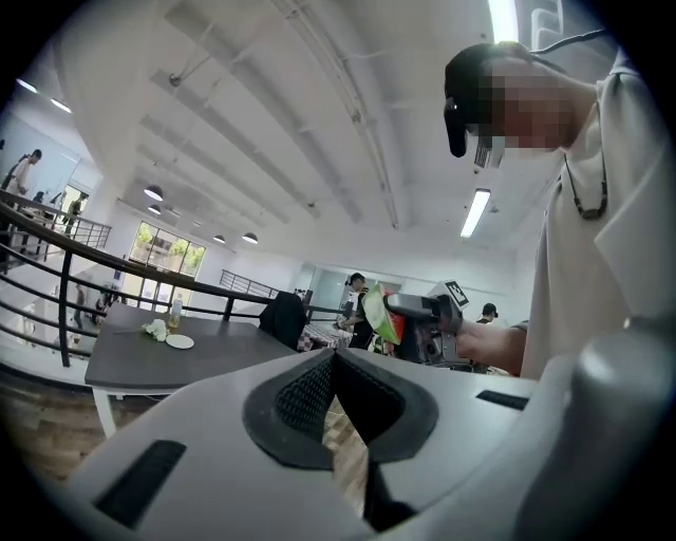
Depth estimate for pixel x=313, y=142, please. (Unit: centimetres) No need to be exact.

Estimated at 235 centimetres.

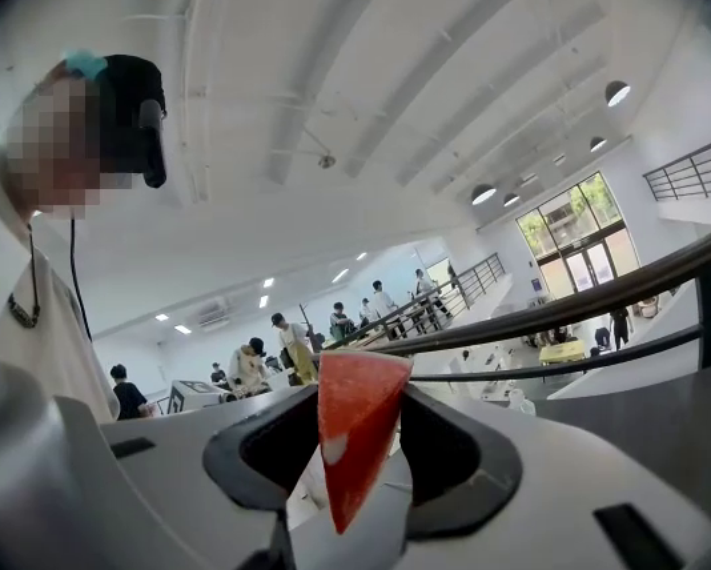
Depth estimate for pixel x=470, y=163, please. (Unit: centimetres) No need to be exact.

Estimated at 414 centimetres.

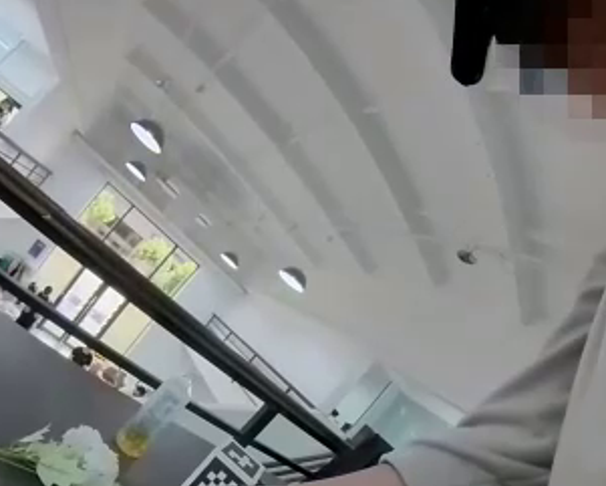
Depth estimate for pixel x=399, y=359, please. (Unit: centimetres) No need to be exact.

Estimated at 449 centimetres.

